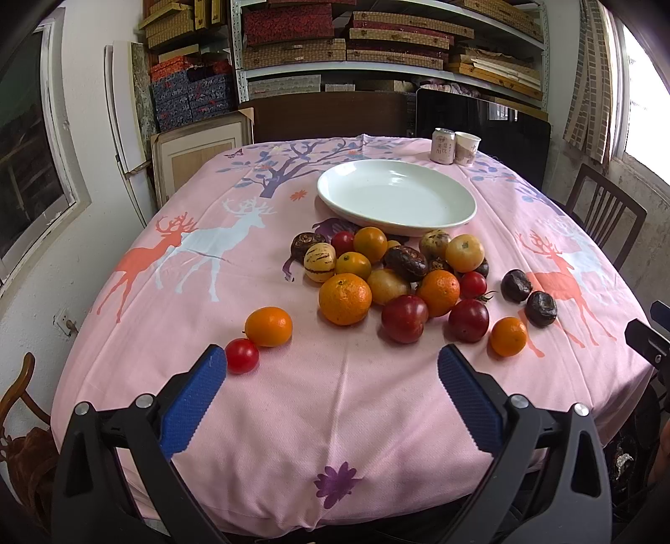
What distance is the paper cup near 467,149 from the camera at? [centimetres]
Around 54.3 cm.
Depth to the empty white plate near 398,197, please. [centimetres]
Around 41.5 cm.
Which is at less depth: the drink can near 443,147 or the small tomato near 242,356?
The small tomato.
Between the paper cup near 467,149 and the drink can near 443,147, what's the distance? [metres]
Around 0.069 m.
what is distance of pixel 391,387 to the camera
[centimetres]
Around 17.3 cm.
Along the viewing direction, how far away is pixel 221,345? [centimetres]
Around 21.3 cm.
